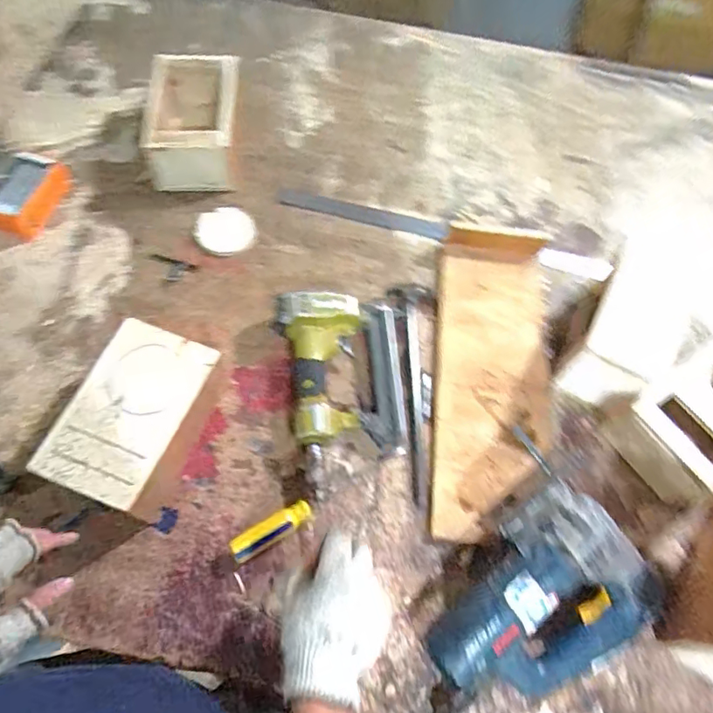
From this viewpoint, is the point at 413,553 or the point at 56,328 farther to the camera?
the point at 56,328

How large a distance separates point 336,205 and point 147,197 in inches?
11.39

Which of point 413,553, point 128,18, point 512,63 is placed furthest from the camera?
point 128,18

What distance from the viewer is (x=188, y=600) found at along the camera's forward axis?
587mm

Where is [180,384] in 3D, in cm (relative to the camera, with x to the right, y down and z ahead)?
(-19.5, 3.1, 59.8)

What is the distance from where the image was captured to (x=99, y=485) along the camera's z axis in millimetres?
554

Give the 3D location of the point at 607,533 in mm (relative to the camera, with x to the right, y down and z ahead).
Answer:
(255, 180, 550)

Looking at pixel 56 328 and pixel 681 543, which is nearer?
pixel 681 543

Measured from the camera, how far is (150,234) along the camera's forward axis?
2.586 feet

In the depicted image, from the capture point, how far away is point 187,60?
83.0cm

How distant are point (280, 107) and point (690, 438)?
0.745 metres

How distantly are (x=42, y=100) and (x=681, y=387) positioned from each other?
1045 millimetres

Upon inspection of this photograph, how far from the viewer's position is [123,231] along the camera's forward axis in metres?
0.798

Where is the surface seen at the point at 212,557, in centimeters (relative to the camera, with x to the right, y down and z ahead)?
(-16.1, 22.4, 60.5)

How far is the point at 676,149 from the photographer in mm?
851

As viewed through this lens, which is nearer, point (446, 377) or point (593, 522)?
point (593, 522)

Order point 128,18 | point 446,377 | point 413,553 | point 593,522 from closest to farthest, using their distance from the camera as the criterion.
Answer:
point 593,522 < point 413,553 < point 446,377 < point 128,18

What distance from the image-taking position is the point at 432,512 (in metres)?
0.629

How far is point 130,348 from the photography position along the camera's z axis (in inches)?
24.33

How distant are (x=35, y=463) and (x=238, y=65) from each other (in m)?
0.648

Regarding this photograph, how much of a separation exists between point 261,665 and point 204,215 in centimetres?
58.6

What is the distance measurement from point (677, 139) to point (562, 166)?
0.205m

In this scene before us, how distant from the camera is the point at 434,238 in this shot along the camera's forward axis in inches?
30.38
